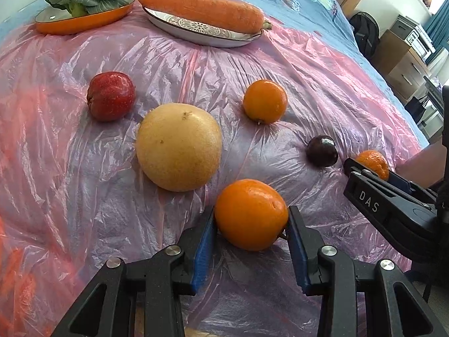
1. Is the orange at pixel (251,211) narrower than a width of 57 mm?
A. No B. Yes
B
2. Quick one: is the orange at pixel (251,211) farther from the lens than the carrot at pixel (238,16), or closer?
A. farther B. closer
B
